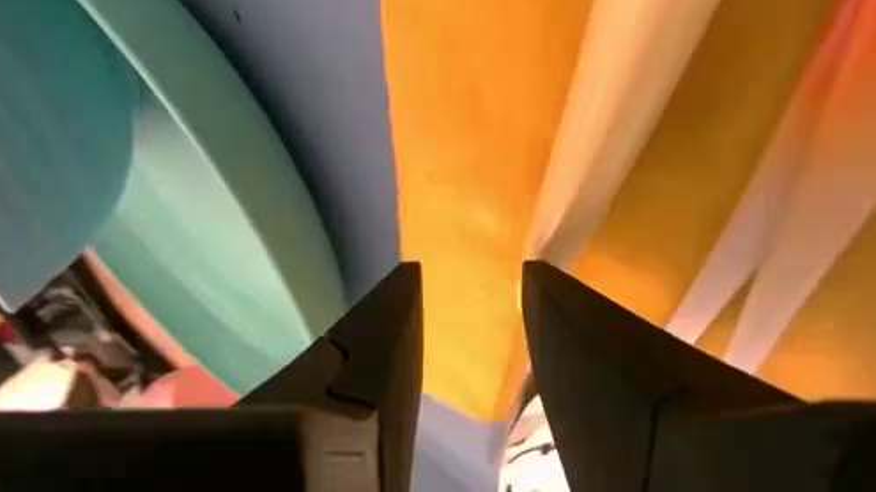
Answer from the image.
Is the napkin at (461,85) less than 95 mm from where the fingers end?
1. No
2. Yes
2
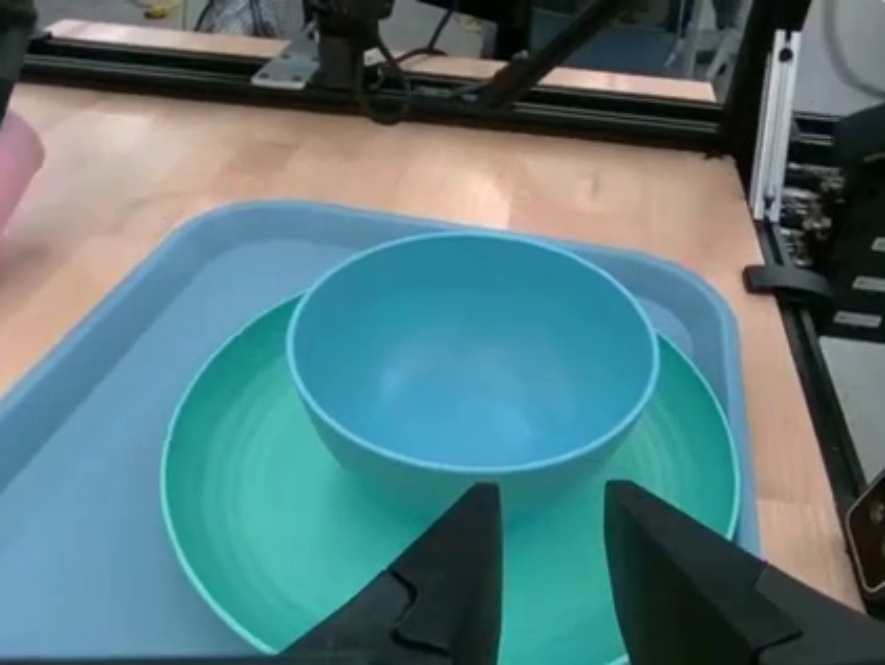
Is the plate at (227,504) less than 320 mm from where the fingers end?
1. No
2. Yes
2
